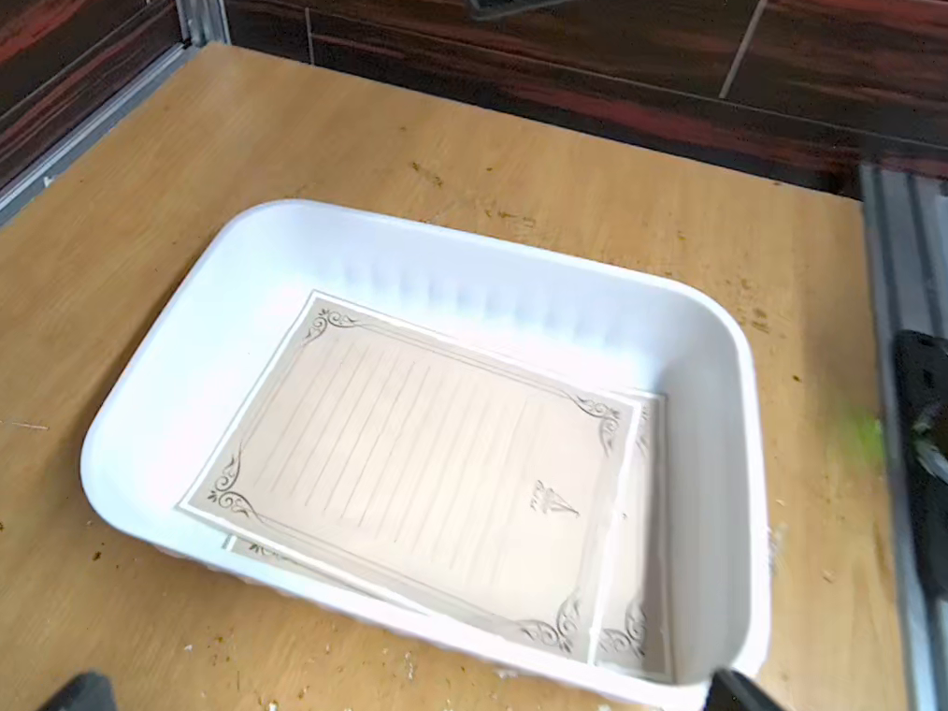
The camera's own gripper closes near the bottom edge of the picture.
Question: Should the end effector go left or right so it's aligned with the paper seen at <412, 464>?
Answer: right

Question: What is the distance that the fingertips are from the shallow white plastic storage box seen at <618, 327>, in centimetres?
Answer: Close to 37.1 cm.

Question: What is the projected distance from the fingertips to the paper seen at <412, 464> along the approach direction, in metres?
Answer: That'd be 0.261 m.

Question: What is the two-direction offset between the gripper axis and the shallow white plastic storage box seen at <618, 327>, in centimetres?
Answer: Go 15.4 cm to the right and 9.6 cm down.

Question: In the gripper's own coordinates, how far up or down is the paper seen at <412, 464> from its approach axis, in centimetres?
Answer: The TCP, moving up or down in the end effector's frame to center on the paper seen at <412, 464>, needs to go 15.6 cm down.

